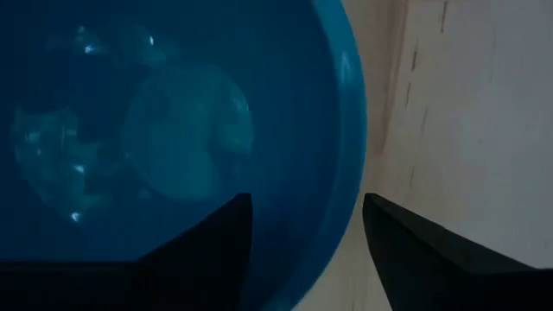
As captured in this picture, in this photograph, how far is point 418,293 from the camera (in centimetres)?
7.0

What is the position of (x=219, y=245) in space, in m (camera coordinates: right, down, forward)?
(-0.014, 0.022, 0.069)

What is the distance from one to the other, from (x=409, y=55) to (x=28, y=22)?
0.571 feet

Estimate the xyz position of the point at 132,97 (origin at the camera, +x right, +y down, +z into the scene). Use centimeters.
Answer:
(-7.2, -3.0, 13.9)

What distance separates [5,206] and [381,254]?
6.14 inches

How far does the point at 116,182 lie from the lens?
140mm

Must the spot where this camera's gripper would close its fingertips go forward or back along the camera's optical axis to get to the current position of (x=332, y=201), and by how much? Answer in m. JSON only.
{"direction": "back", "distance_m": 0.023}

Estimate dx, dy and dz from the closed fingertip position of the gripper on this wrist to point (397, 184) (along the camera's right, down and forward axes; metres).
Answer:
(0.046, -0.006, 0.024)

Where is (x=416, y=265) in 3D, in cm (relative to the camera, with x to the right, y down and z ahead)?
(3.5, 2.7, 7.1)

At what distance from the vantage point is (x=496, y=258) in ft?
0.198

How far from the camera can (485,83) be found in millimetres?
126

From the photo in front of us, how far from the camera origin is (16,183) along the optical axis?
0.128 metres

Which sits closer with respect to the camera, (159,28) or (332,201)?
(332,201)

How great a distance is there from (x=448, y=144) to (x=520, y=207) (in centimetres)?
4.1

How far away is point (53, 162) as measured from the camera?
5.28 inches

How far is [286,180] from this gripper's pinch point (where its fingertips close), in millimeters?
13

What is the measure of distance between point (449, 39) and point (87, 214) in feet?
0.626

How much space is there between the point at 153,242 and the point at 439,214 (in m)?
0.136

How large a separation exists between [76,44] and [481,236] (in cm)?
20.7

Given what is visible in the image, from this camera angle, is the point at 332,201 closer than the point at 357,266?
Yes

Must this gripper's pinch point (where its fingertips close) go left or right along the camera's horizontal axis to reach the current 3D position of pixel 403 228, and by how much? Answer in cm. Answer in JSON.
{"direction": "right", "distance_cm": 2.4}

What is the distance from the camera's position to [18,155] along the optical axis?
12.9cm

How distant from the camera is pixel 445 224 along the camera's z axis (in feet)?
0.426

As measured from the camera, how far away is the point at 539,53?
0.122 meters
